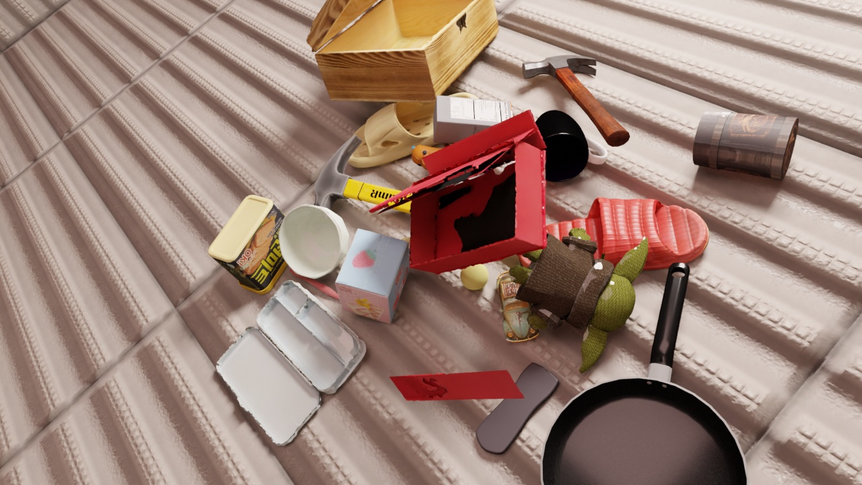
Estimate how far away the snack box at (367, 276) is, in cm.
88.4
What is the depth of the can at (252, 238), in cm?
102.1
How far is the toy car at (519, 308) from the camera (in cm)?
82.1
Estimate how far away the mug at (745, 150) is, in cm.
82.3
